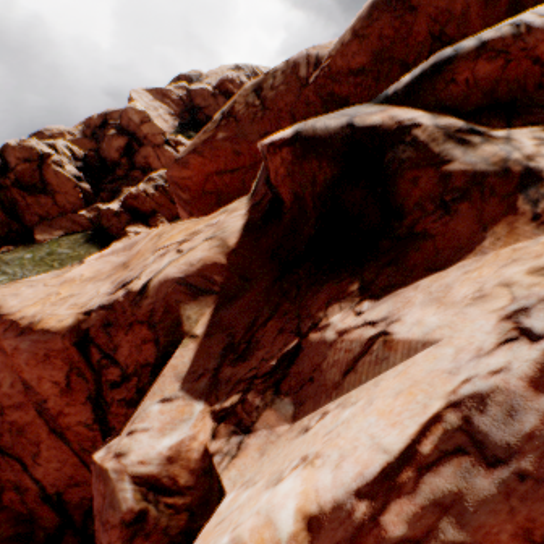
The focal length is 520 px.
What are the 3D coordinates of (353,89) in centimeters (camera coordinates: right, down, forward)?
(315, -657, 2012)

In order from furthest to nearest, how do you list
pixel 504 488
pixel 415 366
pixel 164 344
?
pixel 164 344
pixel 415 366
pixel 504 488

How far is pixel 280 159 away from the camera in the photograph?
15.7m

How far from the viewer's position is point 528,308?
727cm

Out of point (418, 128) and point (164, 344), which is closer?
point (418, 128)

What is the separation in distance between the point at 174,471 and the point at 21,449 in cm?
1143

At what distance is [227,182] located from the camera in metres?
24.6

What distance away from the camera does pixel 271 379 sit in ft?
37.7

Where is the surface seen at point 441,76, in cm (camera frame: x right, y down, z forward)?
(479, -536, 1487)

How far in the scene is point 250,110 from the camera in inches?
950

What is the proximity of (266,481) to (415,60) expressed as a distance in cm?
1555

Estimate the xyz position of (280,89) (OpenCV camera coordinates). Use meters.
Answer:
(0.58, -7.50, 23.58)

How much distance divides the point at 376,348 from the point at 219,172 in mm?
16649

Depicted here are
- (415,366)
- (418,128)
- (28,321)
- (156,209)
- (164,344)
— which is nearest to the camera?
(415,366)

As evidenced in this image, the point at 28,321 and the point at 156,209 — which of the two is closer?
the point at 28,321

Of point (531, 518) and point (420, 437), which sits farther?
point (420, 437)

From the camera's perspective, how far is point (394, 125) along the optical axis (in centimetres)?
1427

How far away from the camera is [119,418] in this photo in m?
16.1

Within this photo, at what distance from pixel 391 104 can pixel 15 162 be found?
2514 inches

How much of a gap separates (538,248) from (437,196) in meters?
3.27

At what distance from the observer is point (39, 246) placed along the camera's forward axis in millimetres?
65695

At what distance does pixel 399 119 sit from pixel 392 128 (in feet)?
0.97

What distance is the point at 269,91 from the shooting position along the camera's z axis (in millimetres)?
24064
